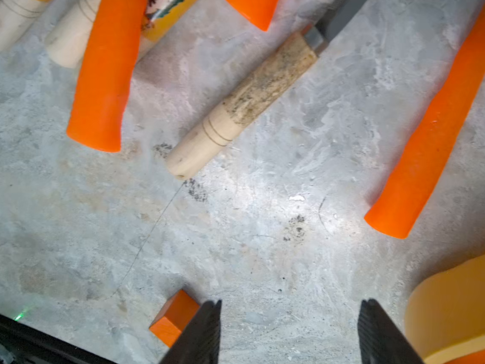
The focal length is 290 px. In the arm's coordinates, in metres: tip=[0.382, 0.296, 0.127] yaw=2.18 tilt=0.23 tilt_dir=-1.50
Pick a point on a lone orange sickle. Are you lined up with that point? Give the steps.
Lone orange sickle: pixel (439, 112)
Where the gripper would land: (319, 168)
Gap right in the picture ≈ 0.068 m
Gap up in the picture ≈ 0.044 m
Picture right, in the arm's axes = (cos(yaw), sin(yaw)) = (cos(2.18), sin(2.18)) = (-0.572, 0.820)
Picture up, in the arm's axes = (-sin(yaw), cos(yaw)) = (-0.820, -0.572)
Move = gap right × picture right + gap up × picture up = 0.068 × (-0.572, 0.820) + 0.044 × (-0.820, -0.572) = (-0.075, 0.031) m
Target = tip + move = (0.382, 0.296) + (-0.075, 0.031) = (0.307, 0.327) m
Length of the move = √((-0.075)² + 0.031²) = 0.081 m
Lined up (within 0.02 m)? 0.081 ≥ 0.02, so no
